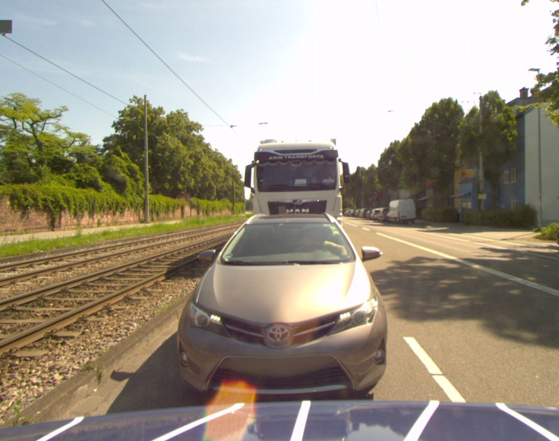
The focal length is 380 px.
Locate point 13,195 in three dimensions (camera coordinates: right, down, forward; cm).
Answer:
(-1285, -126, 1950)

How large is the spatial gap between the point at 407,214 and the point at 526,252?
86.7ft

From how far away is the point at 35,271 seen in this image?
36.2 ft

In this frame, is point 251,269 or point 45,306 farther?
point 45,306

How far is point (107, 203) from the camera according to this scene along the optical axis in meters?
28.3

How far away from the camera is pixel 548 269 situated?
9.38 meters

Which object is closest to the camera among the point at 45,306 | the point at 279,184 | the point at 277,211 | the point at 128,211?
the point at 45,306

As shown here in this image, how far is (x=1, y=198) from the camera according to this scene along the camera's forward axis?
1893cm

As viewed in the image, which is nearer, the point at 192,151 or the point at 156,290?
the point at 156,290

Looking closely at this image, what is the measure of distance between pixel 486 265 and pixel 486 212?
22684 millimetres

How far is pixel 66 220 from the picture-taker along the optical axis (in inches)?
926

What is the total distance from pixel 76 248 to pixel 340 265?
43.4ft

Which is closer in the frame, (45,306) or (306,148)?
(45,306)

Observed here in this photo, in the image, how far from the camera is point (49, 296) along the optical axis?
7311mm

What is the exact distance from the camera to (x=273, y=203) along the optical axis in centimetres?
1012

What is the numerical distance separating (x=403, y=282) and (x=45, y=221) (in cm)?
2077

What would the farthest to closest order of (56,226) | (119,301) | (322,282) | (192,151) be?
1. (192,151)
2. (56,226)
3. (119,301)
4. (322,282)

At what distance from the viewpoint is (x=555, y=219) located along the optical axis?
96.1 feet

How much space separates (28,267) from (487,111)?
104 feet

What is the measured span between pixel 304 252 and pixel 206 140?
212 ft

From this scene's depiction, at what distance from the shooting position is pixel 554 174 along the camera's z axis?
2916 cm

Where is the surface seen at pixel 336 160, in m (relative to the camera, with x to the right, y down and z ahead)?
(1.62, -1.66, 10.27)

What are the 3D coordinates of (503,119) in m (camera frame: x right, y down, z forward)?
(17.52, -7.86, 28.05)
